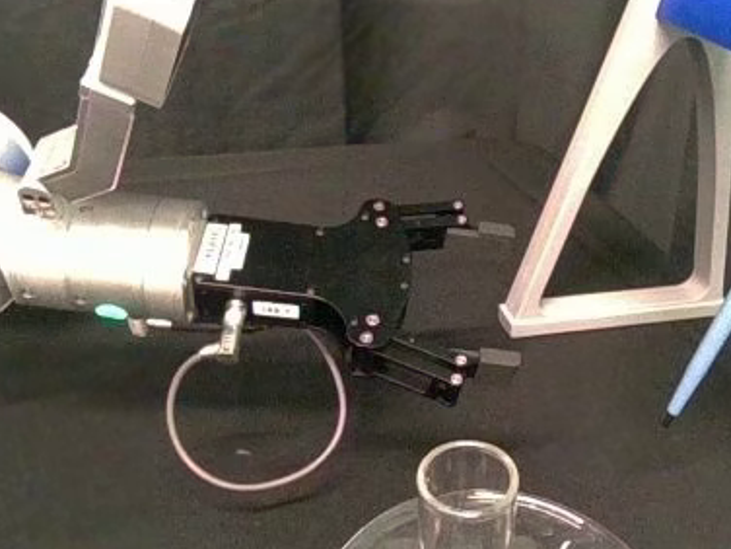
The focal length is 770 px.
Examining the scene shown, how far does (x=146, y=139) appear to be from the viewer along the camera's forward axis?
0.748 m

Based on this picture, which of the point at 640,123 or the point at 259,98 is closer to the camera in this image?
the point at 259,98

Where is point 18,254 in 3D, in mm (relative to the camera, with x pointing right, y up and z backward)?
(-147, 8, -331)

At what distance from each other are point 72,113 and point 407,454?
49.2 centimetres

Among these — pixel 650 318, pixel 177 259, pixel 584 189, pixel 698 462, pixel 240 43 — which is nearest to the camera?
pixel 177 259

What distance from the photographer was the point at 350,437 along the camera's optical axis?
419 millimetres

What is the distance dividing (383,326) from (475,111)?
533 millimetres

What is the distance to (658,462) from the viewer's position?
411mm

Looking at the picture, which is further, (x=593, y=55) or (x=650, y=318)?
(x=593, y=55)

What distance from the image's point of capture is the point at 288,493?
0.382 metres

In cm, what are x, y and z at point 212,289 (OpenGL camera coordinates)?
(-6.7, -0.7, -34.0)

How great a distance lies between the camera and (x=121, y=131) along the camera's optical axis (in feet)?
0.925

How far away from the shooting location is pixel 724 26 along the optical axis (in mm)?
364

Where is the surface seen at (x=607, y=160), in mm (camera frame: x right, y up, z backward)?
(267, 125, -838)

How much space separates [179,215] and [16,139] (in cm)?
10.1

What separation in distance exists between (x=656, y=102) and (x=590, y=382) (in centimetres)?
45.8

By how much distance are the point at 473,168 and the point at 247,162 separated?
0.715ft

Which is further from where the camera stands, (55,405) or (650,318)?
(650,318)

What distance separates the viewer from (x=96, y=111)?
27.3 centimetres

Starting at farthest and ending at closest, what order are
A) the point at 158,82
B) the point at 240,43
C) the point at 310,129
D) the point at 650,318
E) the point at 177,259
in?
1. the point at 310,129
2. the point at 240,43
3. the point at 650,318
4. the point at 177,259
5. the point at 158,82

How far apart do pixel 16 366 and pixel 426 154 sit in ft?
1.468

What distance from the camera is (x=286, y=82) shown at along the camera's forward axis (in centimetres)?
74.5

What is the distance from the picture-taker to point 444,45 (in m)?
0.773
